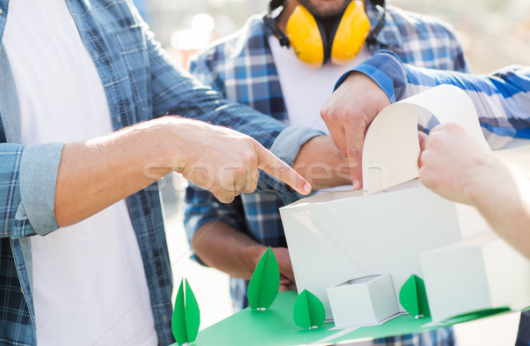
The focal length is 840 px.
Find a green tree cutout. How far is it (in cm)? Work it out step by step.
Position in the image: (264, 282)
Edges: (258, 309), (271, 250)
Apparent span = √((271 − 258)² + (309 − 250)²) = 60 px
Real span ≈ 7.6 cm
Depth = focal length × real span ÷ apparent span = 840 × 7.6 ÷ 60 = 106.4 cm
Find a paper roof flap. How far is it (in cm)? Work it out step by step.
Position in the image: (403, 134)
Edges: (362, 173), (465, 93)
Apparent span = √((465 − 362)² + (173 − 93)²) = 130 px
Real span ≈ 15.7 cm
Depth = focal length × real span ÷ apparent span = 840 × 15.7 ÷ 130 = 101.4 cm
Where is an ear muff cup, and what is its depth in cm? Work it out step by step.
Position in the image: (306, 36)
Edges: (295, 7), (316, 66)
Apparent span = √((316 − 295)² + (66 − 7)²) = 63 px
Real span ≈ 10.1 cm
Depth = focal length × real span ÷ apparent span = 840 × 10.1 ÷ 63 = 134.7 cm
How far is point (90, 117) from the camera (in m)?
1.198
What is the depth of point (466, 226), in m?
0.931
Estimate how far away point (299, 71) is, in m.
1.426
